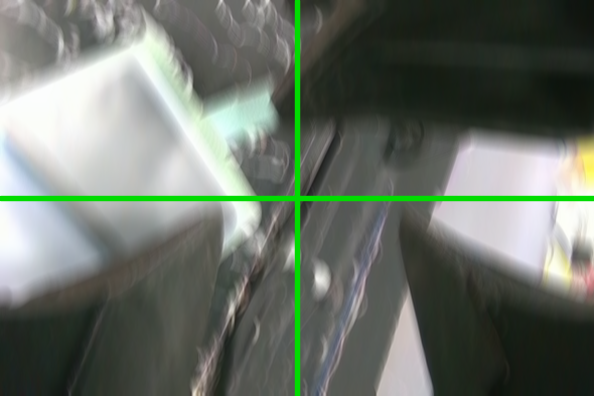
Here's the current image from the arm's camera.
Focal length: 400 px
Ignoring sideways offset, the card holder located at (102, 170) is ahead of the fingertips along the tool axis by 16 mm.
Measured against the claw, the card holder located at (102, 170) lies left.
